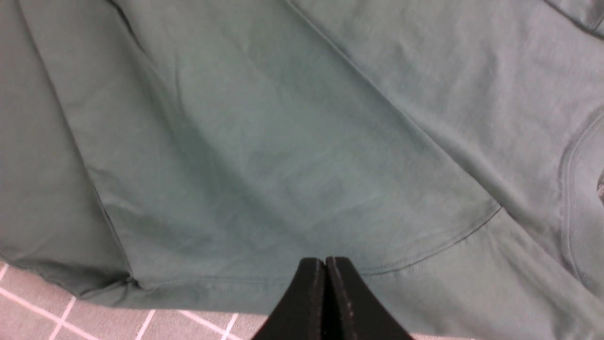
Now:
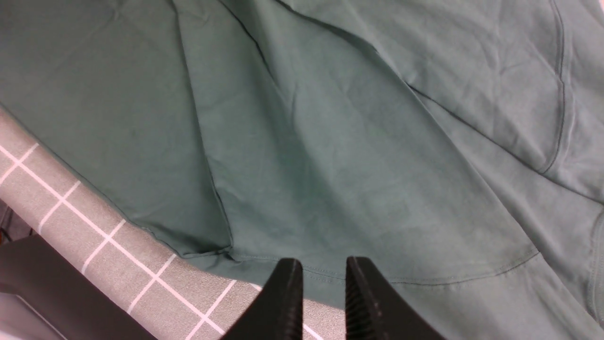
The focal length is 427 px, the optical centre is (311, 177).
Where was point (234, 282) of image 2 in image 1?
[153, 311]
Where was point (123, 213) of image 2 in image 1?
[3, 256]
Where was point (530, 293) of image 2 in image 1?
[496, 256]
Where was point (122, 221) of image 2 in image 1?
[5, 265]
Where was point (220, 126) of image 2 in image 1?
[96, 127]
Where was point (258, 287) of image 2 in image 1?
[186, 311]
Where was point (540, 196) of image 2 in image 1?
[495, 140]
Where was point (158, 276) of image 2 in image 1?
[64, 320]
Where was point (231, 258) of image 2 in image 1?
[140, 287]
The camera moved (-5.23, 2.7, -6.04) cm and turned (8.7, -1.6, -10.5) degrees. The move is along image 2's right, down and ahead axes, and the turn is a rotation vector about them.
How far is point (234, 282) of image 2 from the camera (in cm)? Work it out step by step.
Match in image 1: (153, 311)
Lens distortion: small
With the camera's turn undone = (153, 311) rotated by (-8.7, 1.6, 10.5) degrees = (129, 352)
Parallax in x = 129 - 234 = -105 px
Pixels from centre = 129 - 311 = -182 px
Depth = (focal length * move right - pixels from centre * move ahead) / parallax = (427 * (-5.23) - (-182) * (-6.04)) / (-105) = (-2233.21 - 1099.28) / (-105) = -3332.49 / (-105) = 31.7 cm
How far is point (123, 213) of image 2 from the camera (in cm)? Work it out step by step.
Match in image 1: (3, 256)
Lens distortion: small
With the camera's turn undone = (3, 256) rotated by (-8.7, 1.6, 10.5) degrees = (-3, 265)
Parallax in x = -3 - 123 = -126 px
Pixels from centre = -3 - 311 = -314 px
Depth = (focal length * move right - pixels from centre * move ahead) / parallax = (427 * (-5.23) - (-314) * (-6.04)) / (-126) = (-2233.21 - 1896.56) / (-126) = -4129.77 / (-126) = 32.8 cm
